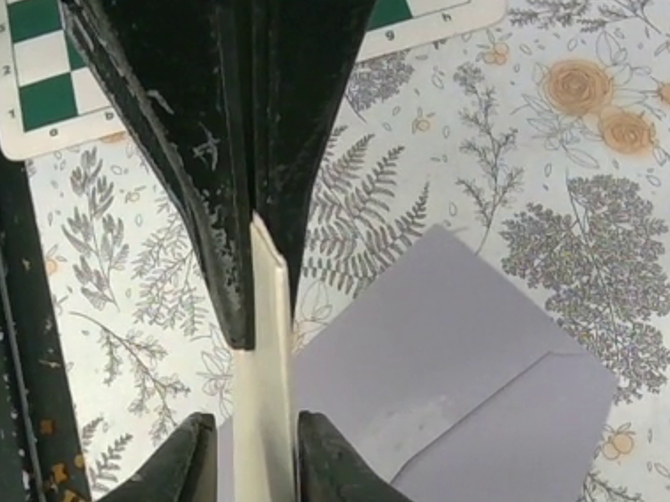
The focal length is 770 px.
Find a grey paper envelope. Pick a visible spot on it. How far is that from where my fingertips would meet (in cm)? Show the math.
Where the fingertips would meet: at (255, 430), depth ≈ 14.9 cm
Grey paper envelope: at (464, 393), depth ≈ 39.8 cm
Ahead = object depth - fingertip depth = 39.8 - 14.9 = 24.9 cm
Right of the fingertips ≈ 10.7 cm
Down from the fingertips ≈ 1.2 cm
Distance = sqrt(ahead^2 + right^2 + down^2) = sqrt(24.9^2 + 10.7^2 + 1.2^2) = 27.1 cm
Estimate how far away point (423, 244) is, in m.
0.430
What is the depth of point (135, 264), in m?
0.450
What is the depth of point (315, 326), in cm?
42.3
